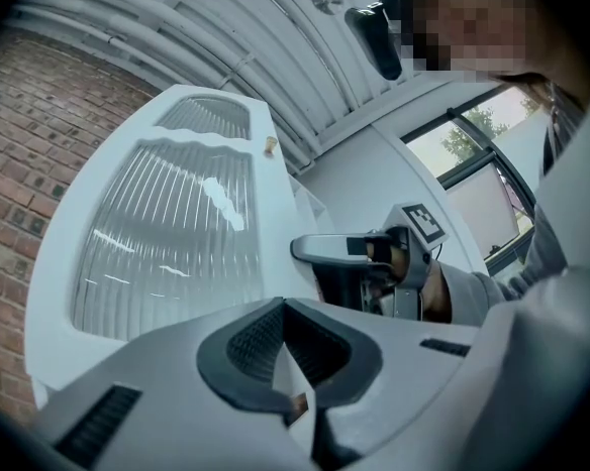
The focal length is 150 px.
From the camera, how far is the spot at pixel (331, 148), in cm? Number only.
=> 154.6
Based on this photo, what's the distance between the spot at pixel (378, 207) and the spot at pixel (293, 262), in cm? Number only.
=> 120.2
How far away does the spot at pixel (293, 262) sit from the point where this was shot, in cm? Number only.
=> 15.6
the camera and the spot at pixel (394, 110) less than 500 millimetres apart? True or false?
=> false
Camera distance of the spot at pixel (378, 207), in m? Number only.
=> 1.127
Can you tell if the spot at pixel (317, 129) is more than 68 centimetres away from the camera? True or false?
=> true
